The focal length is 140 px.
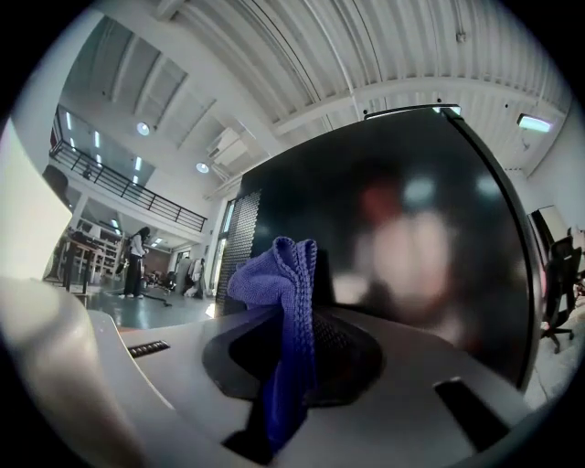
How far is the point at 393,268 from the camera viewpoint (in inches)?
3.39

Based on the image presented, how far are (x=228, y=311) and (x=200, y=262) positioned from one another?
684.2 centimetres

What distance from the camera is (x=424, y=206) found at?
0.09 m

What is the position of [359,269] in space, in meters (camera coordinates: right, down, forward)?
(0.048, 0.025, 0.099)

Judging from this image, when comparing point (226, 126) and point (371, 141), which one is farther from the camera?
point (226, 126)

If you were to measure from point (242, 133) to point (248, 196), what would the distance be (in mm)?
5494

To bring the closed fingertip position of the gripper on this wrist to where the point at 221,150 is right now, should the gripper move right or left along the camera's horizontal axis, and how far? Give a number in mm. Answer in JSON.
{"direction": "left", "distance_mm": 2691}

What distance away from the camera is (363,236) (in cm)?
10.5

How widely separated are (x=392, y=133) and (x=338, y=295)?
181mm

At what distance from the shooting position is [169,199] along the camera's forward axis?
4.53 metres

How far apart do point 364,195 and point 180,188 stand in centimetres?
736.5

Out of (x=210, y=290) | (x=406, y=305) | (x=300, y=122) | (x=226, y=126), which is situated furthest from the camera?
(x=210, y=290)

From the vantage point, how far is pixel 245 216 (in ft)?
0.65

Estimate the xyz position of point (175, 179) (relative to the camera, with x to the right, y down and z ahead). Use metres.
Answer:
(-5.291, -2.452, 4.609)

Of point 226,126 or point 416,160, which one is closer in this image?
point 416,160

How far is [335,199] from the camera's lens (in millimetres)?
130

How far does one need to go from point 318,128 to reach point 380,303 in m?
2.10

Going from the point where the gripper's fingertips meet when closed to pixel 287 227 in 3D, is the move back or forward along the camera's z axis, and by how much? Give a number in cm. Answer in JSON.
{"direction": "forward", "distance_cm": 4.2}

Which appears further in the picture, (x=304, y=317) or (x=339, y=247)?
(x=339, y=247)

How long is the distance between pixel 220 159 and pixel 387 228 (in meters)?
6.39

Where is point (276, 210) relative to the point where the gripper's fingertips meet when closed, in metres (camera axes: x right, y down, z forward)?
(-0.018, -0.084, 0.059)

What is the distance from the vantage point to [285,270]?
0.321 feet

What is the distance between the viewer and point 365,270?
9.6 cm

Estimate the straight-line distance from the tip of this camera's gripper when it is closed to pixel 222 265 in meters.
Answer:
0.13

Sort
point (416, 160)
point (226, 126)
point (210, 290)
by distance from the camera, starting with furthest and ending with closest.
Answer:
point (210, 290), point (226, 126), point (416, 160)

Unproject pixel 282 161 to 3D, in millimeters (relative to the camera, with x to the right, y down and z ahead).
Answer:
(-22, -115, 198)

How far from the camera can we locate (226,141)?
400.3 cm
